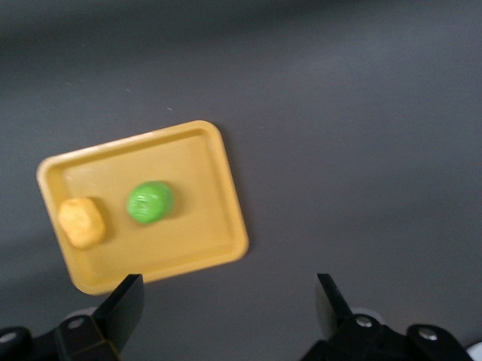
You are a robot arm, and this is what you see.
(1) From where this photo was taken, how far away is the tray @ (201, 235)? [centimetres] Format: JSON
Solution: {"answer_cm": 56.5}
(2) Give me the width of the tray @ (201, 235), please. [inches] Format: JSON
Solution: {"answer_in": 13.0}
